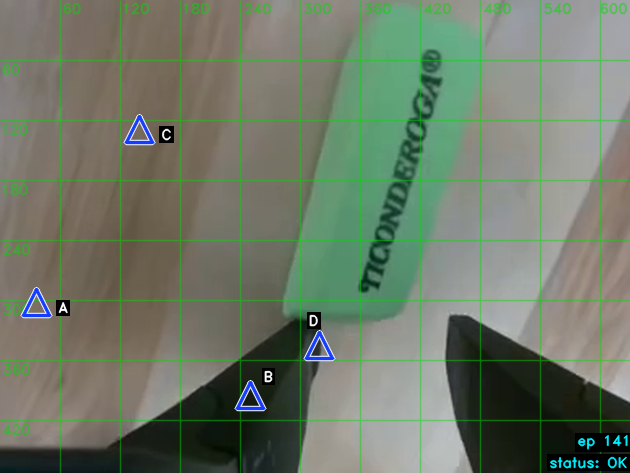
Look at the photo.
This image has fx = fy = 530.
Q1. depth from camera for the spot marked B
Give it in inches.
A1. 2.8 inches

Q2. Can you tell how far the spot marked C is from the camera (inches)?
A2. 3.7 inches

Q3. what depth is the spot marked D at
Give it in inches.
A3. 4.2 inches

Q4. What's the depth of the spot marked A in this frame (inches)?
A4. 3.8 inches

